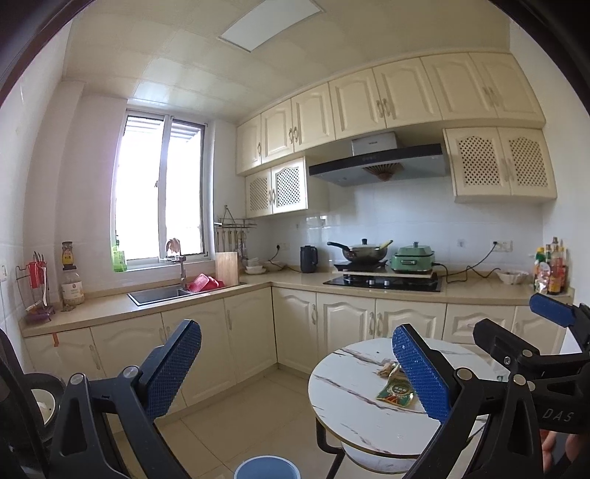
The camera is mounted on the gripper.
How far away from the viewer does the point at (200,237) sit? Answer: 2.102 meters
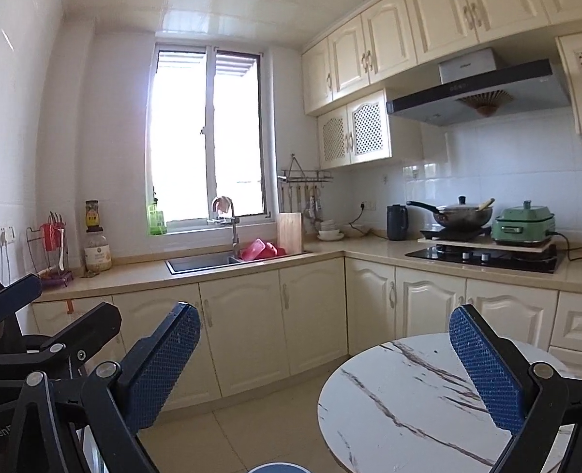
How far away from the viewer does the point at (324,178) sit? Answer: 2.300 meters
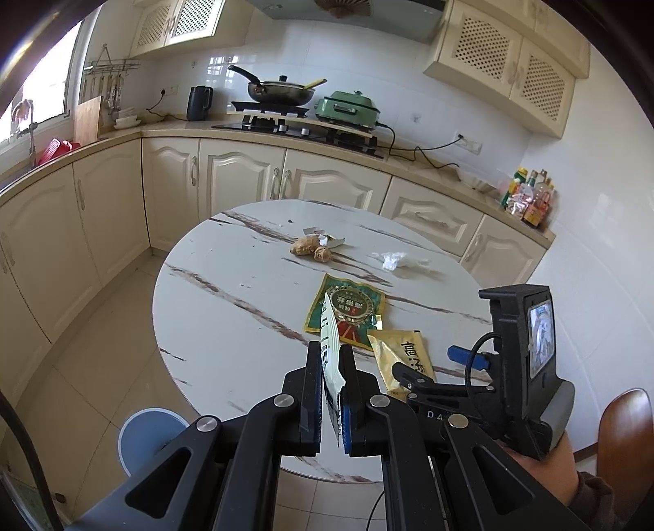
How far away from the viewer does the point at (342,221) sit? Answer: 0.667 meters
